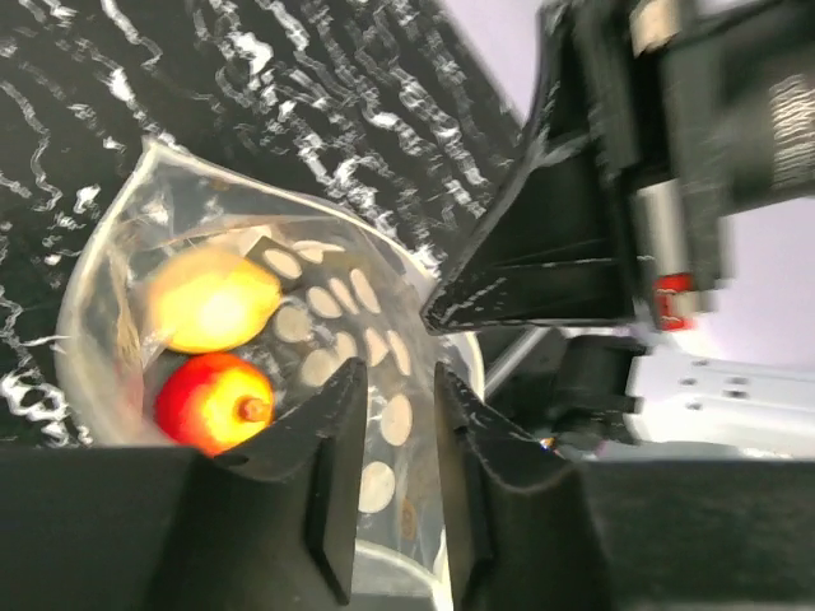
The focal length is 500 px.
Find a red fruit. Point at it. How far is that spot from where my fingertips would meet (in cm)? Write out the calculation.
Where the fingertips would meet: at (403, 374), depth ≈ 14.9 cm
Red fruit: at (217, 401), depth ≈ 31.9 cm
Forward = object depth - fingertip depth = 31.9 - 14.9 = 17.0 cm
Right of the fingertips ≈ -12.2 cm
Down from the fingertips ≈ 4.0 cm
Distance = √(forward² + right² + down²) = √(17.0² + (-12.2)² + 4.0²) = 21.3 cm
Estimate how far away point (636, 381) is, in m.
0.369
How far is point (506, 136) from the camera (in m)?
0.591
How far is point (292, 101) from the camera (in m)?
0.469
